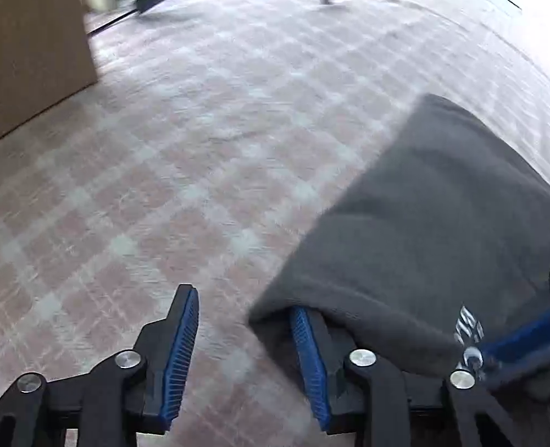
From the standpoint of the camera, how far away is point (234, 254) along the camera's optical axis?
151mm

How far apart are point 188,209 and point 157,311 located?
0.169ft

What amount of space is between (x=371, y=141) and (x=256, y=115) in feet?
0.250

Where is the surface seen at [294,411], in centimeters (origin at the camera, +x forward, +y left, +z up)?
(12.2, -0.9, -7.6)

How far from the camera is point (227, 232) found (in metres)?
0.156

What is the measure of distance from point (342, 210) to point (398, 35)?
270mm

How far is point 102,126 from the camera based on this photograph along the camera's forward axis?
0.560 ft

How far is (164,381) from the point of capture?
71 millimetres

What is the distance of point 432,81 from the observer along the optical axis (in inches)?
10.85

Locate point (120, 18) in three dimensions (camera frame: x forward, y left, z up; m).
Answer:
(0.233, 0.133, 0.179)

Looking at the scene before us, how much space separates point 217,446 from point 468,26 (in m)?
0.617

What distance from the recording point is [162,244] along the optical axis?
0.146 meters

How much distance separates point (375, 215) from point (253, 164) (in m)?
0.069

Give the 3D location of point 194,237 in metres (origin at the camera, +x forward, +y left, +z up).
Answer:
(0.151, 0.036, -0.007)

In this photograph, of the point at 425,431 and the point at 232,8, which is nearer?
the point at 425,431

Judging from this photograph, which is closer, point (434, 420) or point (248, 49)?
point (434, 420)

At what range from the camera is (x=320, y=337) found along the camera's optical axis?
0.303 ft

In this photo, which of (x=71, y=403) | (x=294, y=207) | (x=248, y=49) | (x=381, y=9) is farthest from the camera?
(x=381, y=9)

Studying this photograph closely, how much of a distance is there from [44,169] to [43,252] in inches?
1.98

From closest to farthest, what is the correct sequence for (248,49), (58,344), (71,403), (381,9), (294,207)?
(71,403) → (58,344) → (294,207) → (248,49) → (381,9)

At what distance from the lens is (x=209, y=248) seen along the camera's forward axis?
0.492 feet

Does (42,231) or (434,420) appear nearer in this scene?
(434,420)

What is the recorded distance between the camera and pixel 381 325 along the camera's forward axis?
0.387ft
